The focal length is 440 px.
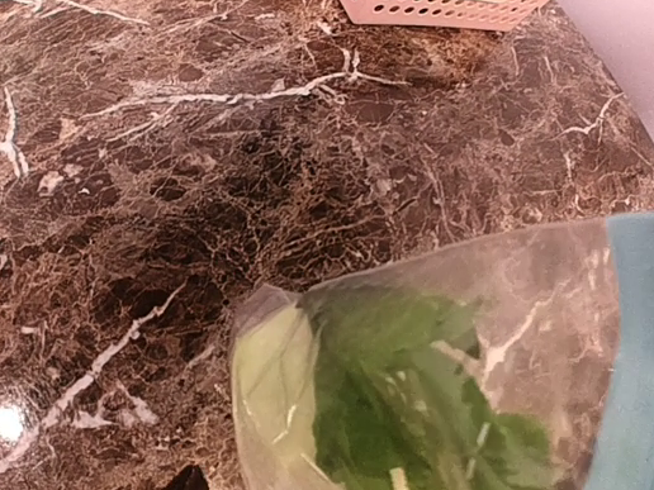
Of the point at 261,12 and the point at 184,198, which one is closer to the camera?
the point at 184,198

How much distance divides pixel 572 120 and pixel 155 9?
388mm

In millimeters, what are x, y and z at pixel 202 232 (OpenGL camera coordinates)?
(-67, 7, -229)

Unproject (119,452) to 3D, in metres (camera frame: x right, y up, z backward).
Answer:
(-0.102, -0.102, -0.180)

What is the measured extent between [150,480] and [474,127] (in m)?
0.324

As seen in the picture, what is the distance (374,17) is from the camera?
0.308 meters

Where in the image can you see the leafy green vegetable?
(411, 407)

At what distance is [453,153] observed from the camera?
0.304 metres

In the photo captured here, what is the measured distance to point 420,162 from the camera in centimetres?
29.1

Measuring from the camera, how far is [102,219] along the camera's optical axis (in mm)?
213

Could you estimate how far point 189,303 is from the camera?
0.215 metres

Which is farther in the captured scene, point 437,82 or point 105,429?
point 437,82

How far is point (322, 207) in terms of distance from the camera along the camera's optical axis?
0.257 metres

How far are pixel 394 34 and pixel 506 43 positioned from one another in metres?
0.138

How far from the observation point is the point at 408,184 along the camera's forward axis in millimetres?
282

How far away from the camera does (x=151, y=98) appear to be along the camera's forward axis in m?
0.243

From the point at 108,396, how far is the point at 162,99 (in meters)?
0.175
